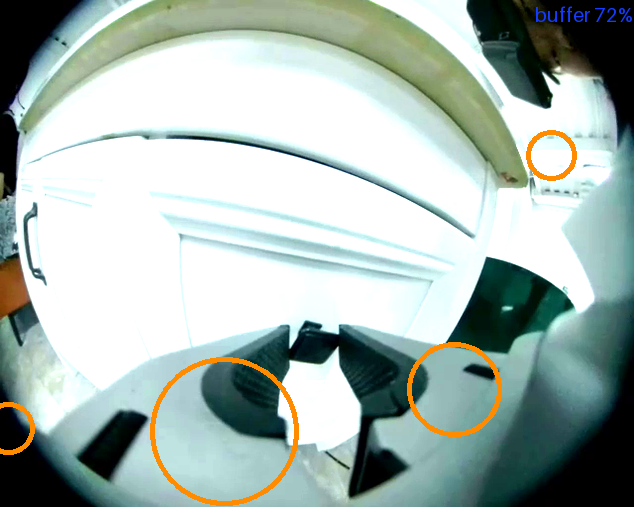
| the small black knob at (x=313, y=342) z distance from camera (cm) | 9.5 |
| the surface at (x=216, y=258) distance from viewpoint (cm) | 8.1 |
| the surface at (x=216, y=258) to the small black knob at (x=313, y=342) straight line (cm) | 8.5 |
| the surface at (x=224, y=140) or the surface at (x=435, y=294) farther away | surface at (x=435, y=294) |
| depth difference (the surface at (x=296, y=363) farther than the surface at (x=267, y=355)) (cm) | 4.4 |
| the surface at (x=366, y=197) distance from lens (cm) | 8.4 |
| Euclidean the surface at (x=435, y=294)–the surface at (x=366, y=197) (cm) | 12.6 |
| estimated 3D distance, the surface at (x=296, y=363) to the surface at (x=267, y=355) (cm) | 6.1 |
